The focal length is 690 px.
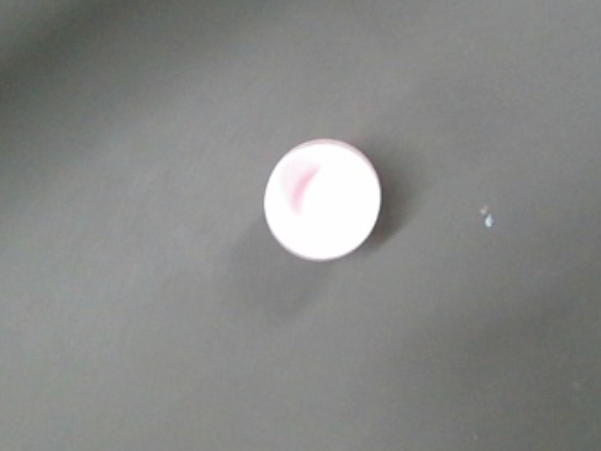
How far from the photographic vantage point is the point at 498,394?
544mm

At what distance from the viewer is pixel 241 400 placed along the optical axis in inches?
21.94

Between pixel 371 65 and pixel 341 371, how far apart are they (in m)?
0.244

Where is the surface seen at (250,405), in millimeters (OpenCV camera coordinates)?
(-38, 144, 557)

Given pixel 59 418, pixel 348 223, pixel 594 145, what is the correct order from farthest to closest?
1. pixel 59 418
2. pixel 594 145
3. pixel 348 223

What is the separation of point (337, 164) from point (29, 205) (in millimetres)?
246

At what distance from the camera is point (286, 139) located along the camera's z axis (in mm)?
548

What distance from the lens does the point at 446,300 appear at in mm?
544

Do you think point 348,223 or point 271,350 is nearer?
point 348,223

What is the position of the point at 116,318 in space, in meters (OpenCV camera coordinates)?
(-0.141, 0.073, 0.561)

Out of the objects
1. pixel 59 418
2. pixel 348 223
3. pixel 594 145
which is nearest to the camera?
pixel 348 223

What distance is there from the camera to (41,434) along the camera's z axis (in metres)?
0.568

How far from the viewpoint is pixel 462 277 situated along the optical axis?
0.543 meters

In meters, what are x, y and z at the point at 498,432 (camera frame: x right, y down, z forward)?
(0.162, 0.169, 0.545)

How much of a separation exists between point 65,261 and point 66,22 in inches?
7.20

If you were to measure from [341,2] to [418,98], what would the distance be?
3.74 inches

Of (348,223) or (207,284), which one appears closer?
(348,223)

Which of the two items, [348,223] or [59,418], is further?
[59,418]

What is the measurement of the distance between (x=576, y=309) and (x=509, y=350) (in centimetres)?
6.5

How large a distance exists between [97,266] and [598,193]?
40.1 centimetres

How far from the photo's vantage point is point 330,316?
55.1 centimetres

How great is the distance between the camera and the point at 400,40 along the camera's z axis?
0.539m

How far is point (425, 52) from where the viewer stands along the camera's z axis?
1.765 feet
